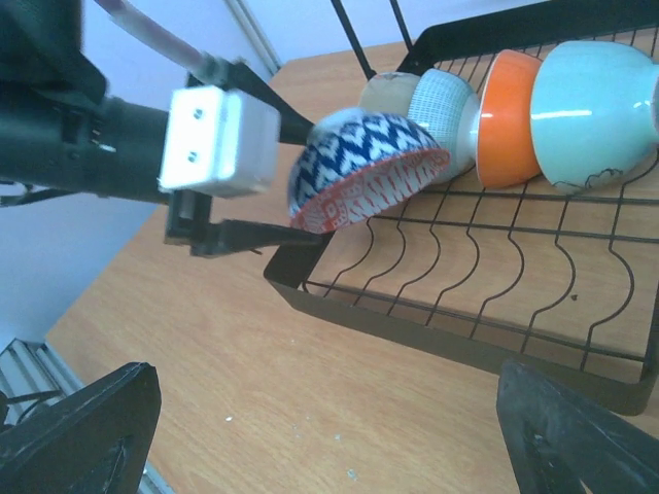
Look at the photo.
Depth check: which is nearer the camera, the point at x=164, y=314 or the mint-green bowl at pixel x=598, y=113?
the mint-green bowl at pixel x=598, y=113
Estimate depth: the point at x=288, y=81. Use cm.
80.8 cm
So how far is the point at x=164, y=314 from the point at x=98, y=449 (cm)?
48.4 cm
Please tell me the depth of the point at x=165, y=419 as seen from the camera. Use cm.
41.2 cm
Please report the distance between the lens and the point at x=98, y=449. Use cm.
7.3 cm
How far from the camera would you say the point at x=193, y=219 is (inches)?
8.8 in
